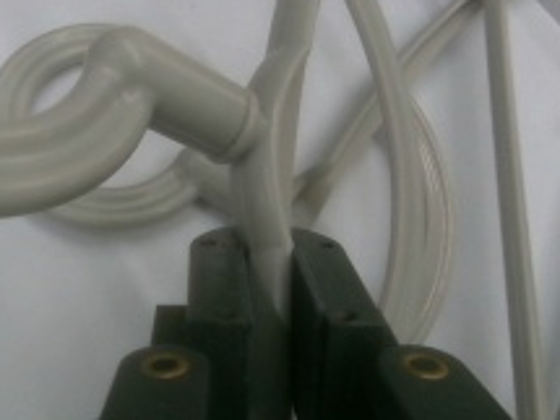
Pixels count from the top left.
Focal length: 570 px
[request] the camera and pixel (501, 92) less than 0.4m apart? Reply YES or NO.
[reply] YES
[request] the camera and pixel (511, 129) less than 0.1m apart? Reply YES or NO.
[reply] NO
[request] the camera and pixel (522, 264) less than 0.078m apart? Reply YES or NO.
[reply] NO
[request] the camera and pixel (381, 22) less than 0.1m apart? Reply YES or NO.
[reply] NO
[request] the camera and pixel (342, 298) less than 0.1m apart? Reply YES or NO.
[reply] YES
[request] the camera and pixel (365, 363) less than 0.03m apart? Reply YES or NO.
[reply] NO
